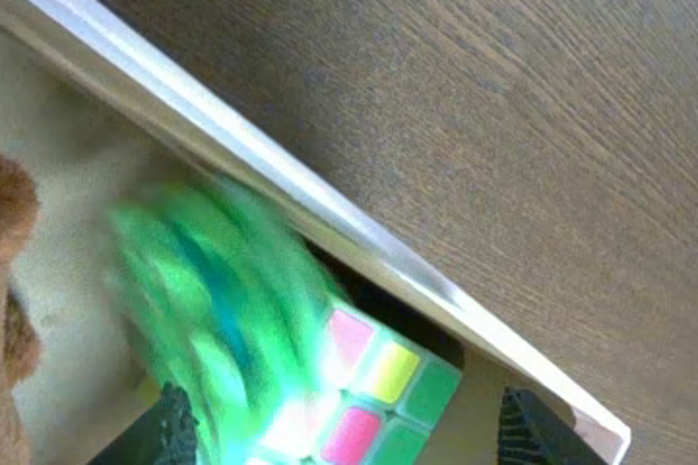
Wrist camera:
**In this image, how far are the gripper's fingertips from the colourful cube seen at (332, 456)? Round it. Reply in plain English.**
It measures 7cm.

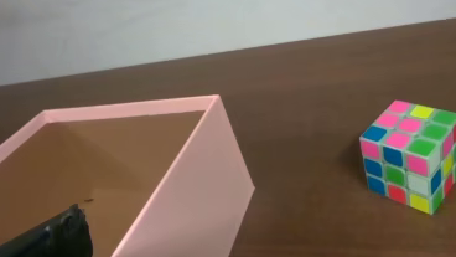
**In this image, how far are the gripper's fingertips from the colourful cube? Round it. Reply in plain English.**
It measures 21cm.

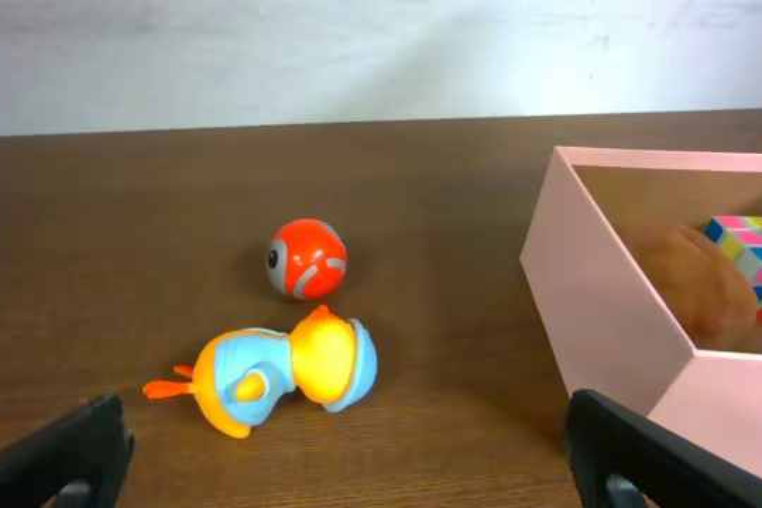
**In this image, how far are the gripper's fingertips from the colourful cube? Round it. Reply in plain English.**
It measures 35cm.

